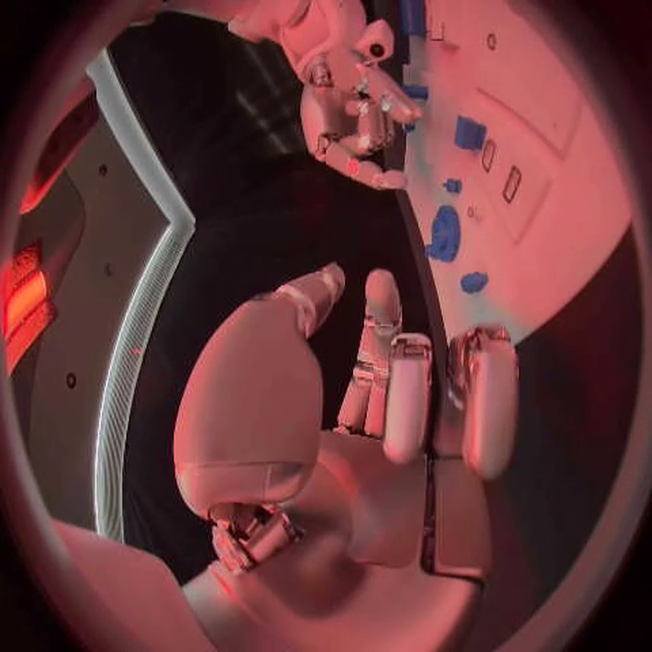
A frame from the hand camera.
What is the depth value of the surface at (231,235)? Approximately 111.7 centimeters.
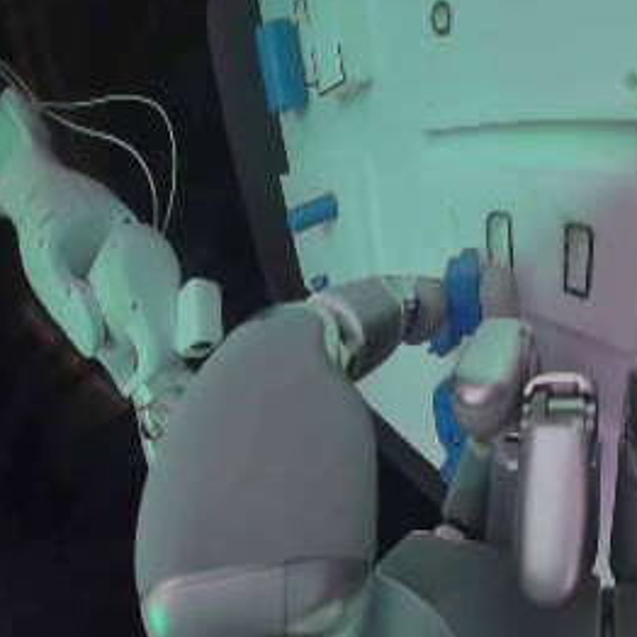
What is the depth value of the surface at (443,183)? Approximately 14.9 centimeters.
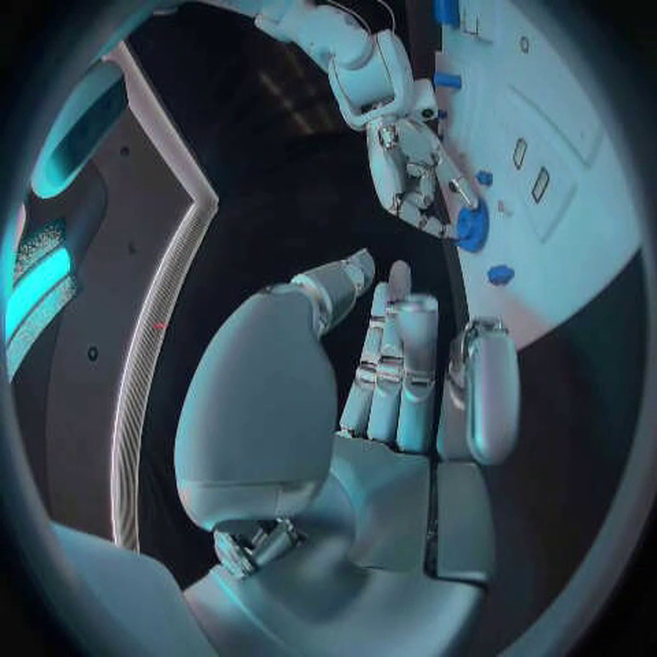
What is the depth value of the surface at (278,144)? Approximately 115.1 centimeters.
